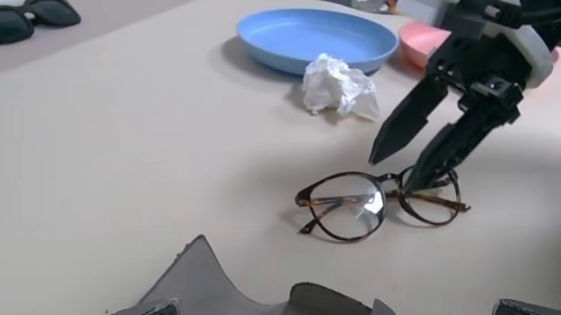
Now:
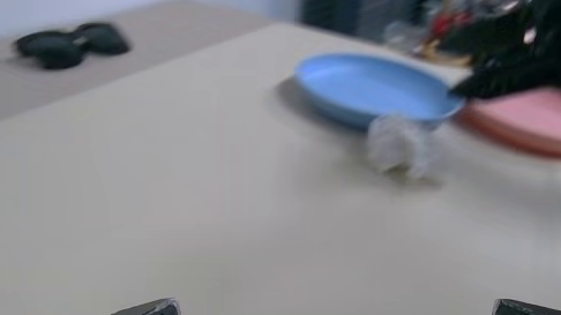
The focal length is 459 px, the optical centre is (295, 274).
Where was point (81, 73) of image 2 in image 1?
[31, 45]
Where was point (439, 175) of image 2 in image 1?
[369, 112]
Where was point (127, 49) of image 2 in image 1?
[77, 20]
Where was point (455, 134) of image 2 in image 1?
[395, 77]
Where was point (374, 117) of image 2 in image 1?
[310, 62]
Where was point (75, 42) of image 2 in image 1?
[25, 15]
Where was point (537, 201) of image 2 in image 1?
hidden
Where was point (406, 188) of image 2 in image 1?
[339, 126]
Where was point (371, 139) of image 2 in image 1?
[305, 82]
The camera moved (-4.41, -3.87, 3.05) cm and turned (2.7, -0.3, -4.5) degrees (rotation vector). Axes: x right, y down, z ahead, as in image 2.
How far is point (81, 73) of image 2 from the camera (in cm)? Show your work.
Same point in image 1: (31, 45)
Lens distortion: too large to triangulate
Estimated depth ≈ 51.5 cm
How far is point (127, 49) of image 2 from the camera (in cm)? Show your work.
Same point in image 1: (77, 20)
Lens distortion: too large to triangulate
Estimated depth ≈ 58.4 cm
